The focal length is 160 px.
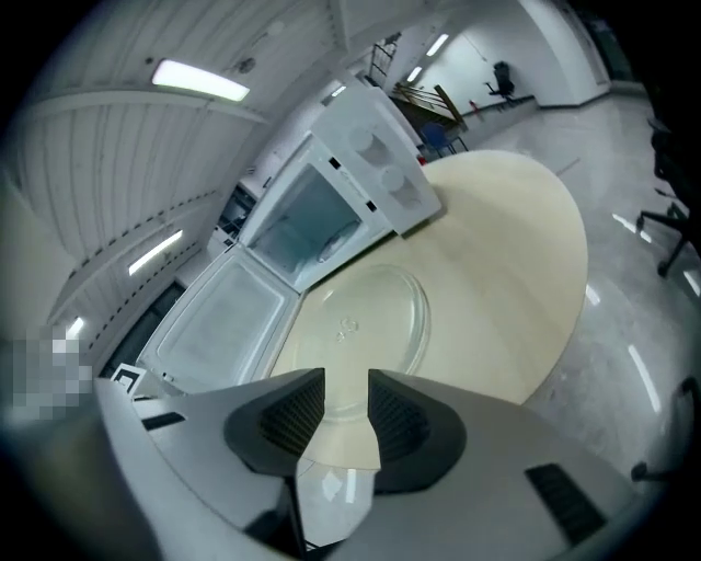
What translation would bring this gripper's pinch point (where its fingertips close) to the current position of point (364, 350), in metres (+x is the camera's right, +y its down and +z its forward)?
(0.030, 0.032, 0.110)

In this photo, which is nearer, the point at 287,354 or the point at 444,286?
the point at 444,286

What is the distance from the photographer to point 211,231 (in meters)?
3.401

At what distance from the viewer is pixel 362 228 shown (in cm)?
38.0

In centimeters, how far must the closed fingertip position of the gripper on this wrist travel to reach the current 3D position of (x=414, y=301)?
14.3

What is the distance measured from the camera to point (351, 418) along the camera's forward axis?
0.160m

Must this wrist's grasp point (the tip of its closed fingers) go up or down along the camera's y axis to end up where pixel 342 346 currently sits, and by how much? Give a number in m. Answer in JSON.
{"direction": "down", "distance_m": 0.039}

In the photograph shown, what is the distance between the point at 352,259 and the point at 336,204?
24.7cm

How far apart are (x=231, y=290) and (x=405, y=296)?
0.383 m

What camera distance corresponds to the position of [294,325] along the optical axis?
43.0 centimetres

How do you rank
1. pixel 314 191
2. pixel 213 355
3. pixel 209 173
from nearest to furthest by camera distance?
pixel 213 355 < pixel 314 191 < pixel 209 173

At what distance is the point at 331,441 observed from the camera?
152 millimetres

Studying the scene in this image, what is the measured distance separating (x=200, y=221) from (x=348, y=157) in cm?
460.0

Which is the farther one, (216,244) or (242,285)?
(216,244)

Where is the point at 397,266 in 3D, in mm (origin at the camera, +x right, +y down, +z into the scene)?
(86, -36, 278)

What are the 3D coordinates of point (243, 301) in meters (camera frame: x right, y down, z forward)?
(-0.256, 0.035, 0.369)

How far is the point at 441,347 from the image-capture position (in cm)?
14.7

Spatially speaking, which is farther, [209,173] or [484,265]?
[209,173]

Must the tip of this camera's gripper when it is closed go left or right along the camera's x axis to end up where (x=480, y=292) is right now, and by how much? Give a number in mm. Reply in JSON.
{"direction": "right", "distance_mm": 149}

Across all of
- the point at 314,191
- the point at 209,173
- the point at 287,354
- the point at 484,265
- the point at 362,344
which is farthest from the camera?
the point at 209,173

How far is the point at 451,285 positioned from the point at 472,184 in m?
0.260

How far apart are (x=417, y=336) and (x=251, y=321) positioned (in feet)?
1.204

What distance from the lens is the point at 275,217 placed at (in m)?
0.531

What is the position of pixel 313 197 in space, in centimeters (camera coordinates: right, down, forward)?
(-12.0, -31.8, 53.8)

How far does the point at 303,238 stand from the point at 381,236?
397mm

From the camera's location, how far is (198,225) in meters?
2.987

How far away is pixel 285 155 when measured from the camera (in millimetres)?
2299
